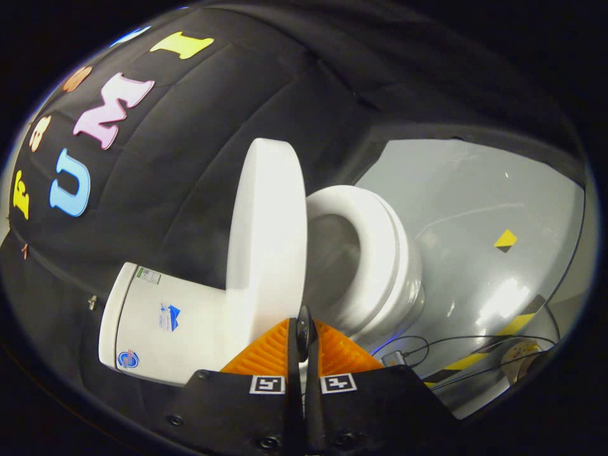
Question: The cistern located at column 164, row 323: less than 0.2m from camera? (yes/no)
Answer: no

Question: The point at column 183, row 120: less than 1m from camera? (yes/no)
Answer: yes

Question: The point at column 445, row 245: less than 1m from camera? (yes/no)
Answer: yes

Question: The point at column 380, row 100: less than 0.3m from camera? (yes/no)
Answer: no

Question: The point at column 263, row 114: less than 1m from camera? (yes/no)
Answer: yes

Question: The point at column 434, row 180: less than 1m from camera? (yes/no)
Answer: yes

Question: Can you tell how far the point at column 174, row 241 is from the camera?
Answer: Roughly 0.833m from the viewpoint.

